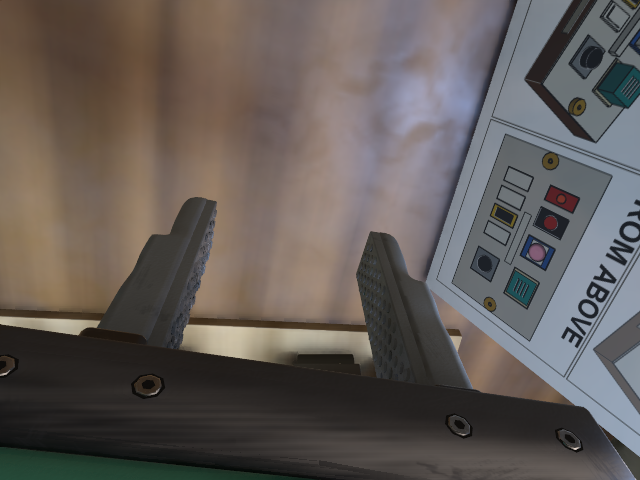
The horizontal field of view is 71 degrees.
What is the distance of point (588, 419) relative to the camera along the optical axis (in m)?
0.084

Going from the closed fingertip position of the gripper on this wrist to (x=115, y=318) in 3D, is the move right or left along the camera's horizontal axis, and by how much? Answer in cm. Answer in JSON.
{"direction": "left", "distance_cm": 3.2}

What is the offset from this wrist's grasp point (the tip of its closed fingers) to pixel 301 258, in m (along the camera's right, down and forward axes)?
(-0.001, 0.012, 0.115)

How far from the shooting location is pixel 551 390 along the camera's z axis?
348mm

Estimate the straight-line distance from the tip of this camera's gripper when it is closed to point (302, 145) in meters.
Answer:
0.095

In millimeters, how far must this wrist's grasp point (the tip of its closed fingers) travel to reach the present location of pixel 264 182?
97

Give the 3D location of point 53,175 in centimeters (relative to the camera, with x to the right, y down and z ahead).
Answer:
(-14.6, -3.5, 24.7)

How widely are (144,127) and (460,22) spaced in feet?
0.549

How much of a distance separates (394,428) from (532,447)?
0.079 ft

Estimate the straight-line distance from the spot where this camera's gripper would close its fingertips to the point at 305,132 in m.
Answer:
0.095

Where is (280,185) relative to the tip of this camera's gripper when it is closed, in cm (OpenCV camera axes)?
(-1.1, -3.1, 9.0)

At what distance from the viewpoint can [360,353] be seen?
0.310 m

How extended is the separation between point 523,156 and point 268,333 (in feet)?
0.609

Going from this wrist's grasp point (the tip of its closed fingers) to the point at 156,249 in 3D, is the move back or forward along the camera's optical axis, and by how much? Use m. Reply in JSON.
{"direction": "back", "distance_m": 0.044}

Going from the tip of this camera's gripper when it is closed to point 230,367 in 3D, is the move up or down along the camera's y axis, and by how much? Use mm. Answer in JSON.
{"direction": "down", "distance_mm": 21}

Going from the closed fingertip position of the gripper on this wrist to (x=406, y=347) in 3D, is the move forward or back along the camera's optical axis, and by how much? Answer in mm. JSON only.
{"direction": "back", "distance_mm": 54}

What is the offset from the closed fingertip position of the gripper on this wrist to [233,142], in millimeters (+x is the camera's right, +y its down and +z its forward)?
(-36, -52, 77)

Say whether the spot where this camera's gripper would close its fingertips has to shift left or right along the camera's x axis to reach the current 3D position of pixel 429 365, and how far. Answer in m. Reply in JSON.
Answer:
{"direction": "right", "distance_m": 0.037}

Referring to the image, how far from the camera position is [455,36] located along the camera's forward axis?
0.220 metres

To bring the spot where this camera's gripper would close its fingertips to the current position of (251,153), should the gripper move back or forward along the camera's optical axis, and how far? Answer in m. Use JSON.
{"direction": "forward", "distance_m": 0.081}
